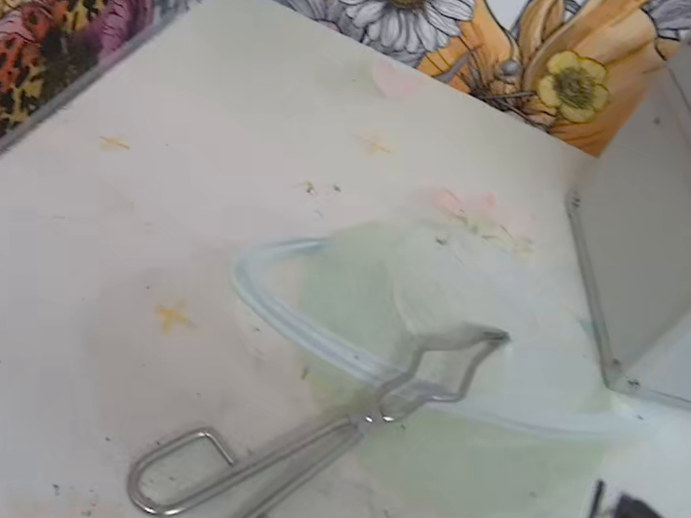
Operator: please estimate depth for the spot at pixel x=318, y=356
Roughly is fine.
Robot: 37 cm
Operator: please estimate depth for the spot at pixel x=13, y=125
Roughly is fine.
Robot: 46 cm
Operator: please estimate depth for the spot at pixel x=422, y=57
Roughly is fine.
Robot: 60 cm
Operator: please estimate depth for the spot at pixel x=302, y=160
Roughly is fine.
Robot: 47 cm
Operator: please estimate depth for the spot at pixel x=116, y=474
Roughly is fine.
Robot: 30 cm
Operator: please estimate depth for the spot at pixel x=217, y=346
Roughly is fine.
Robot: 36 cm
